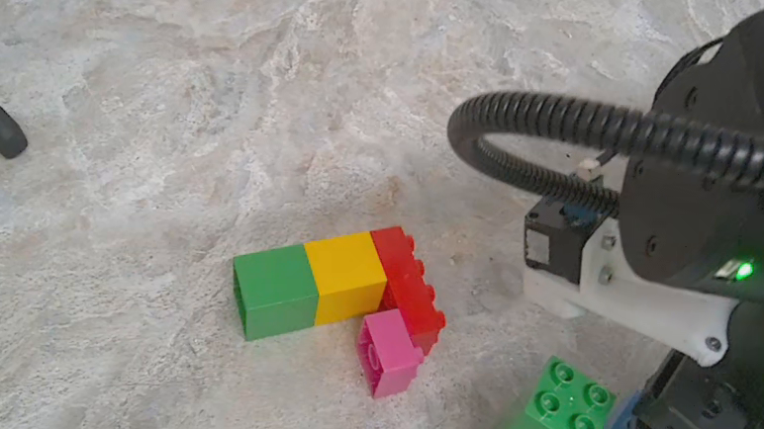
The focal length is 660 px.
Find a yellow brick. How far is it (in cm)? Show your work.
Position in the image: (345, 264)
Endpoints: (338, 238), (353, 316)
Span in pixels = sqrt((353 - 338)^2 + (316 - 238)^2) = 79 px
Actual span ≈ 4.0 cm
Distance = focal length * actual span / span in pixels = 660 * 4.0 / 79 = 33.4 cm
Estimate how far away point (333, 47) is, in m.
0.468
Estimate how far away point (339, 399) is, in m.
0.339
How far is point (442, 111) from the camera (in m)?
0.448
